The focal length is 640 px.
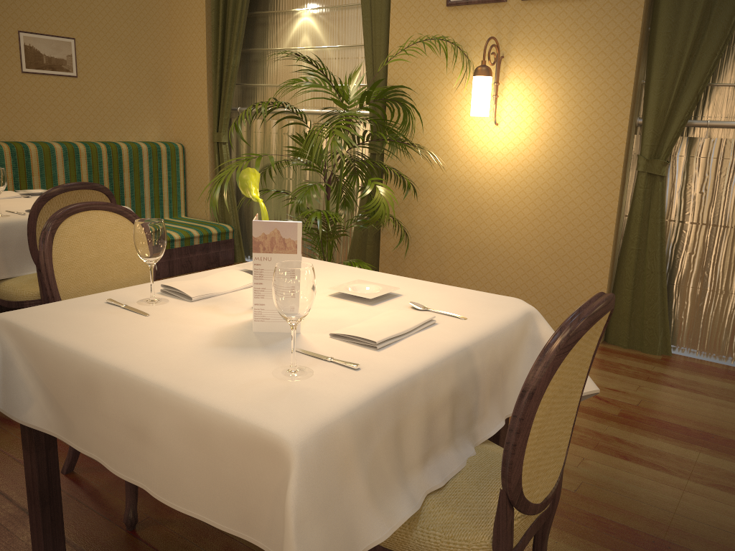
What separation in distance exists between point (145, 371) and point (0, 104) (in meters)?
4.25

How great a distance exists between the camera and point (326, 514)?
1.07 metres

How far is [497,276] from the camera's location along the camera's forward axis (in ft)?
13.8

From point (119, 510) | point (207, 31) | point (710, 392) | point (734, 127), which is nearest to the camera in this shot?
point (119, 510)

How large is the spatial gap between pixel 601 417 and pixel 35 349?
236cm

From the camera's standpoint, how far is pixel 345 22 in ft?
15.9

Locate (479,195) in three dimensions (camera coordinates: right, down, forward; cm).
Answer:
(74, -53, 419)

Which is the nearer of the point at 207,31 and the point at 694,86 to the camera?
the point at 694,86

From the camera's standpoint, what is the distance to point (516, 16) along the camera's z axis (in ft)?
12.6

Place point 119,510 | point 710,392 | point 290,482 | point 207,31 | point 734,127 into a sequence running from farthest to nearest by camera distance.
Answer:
point 207,31 → point 734,127 → point 710,392 → point 119,510 → point 290,482

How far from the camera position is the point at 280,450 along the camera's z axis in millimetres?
1057

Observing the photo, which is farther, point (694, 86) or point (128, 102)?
point (128, 102)

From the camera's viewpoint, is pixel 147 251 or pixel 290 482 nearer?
pixel 290 482

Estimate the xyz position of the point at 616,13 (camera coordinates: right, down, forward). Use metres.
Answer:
(1.38, -1.45, 3.53)

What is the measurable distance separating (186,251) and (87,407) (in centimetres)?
393

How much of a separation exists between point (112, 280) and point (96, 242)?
143 millimetres

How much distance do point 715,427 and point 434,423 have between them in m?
2.02

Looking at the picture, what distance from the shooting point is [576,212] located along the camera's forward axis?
3.84 m

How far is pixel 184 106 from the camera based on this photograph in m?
5.71

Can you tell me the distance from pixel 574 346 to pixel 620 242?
9.74ft

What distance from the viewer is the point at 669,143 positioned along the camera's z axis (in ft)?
11.5

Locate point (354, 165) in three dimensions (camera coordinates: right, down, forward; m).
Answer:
(-0.09, -0.78, 4.53)

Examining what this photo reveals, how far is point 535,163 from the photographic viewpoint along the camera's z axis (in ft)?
12.9
